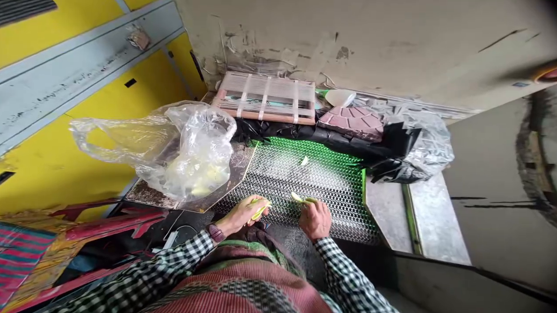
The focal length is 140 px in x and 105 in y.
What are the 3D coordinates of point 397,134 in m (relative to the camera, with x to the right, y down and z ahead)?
(0.308, -0.077, 0.398)

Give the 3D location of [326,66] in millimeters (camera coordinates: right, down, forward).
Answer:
(143, -359, 447)

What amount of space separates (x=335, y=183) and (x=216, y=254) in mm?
462

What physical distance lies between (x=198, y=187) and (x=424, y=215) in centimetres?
72.2

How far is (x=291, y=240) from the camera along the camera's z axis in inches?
44.18

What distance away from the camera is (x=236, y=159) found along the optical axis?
487 mm

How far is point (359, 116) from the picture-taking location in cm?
45.3

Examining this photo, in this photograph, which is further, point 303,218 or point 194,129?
point 303,218

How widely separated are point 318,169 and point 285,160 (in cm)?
13.8

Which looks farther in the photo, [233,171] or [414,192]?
[414,192]

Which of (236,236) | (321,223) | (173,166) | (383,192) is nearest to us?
(173,166)

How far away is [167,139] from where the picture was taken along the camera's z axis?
43.5 centimetres

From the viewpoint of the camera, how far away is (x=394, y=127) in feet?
1.337

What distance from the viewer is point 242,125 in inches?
15.95

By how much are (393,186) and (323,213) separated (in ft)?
1.079

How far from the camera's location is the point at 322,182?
1.756ft

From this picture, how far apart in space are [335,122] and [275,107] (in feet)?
0.624

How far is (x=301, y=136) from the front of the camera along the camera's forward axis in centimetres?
41.8

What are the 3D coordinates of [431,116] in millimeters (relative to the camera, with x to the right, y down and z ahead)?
(520, -183, 534)

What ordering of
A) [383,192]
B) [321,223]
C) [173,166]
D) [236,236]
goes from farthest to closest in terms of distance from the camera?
1. [383,192]
2. [236,236]
3. [321,223]
4. [173,166]

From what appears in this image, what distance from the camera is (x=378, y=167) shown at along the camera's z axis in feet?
1.634

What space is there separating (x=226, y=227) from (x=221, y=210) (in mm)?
170

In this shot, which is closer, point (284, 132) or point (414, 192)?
point (284, 132)
